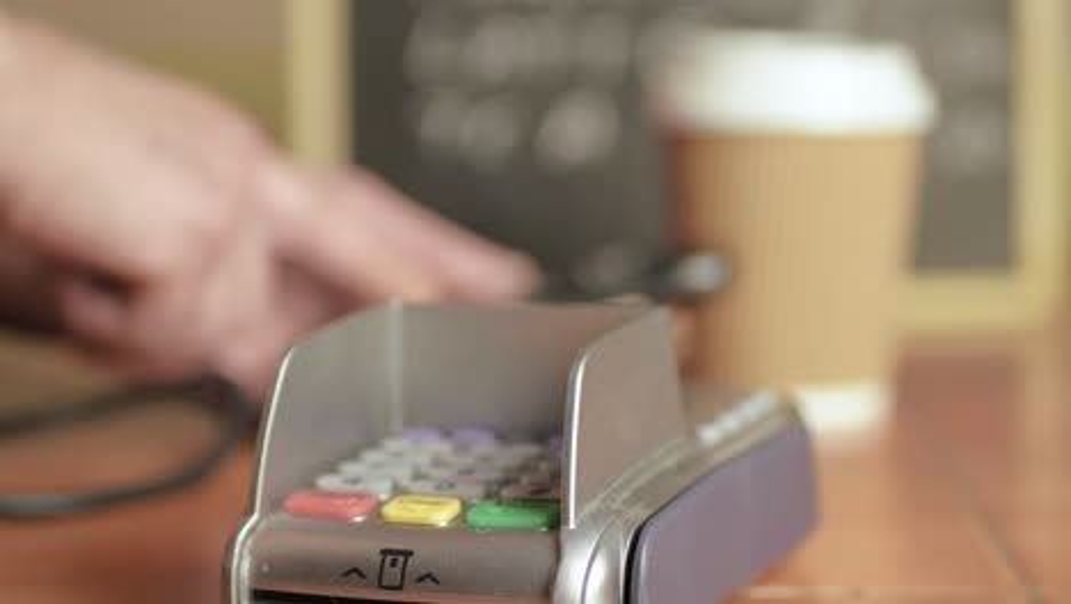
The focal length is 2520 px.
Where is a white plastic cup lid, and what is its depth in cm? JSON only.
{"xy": [788, 83], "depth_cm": 72.5}
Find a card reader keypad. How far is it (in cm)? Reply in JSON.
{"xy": [442, 481], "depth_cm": 53.1}
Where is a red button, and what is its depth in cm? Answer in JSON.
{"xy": [330, 504], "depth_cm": 51.2}
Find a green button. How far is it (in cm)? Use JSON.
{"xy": [513, 515], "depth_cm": 50.4}
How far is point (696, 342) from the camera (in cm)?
75.9
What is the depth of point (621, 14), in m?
0.968
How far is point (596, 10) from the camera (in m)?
0.968
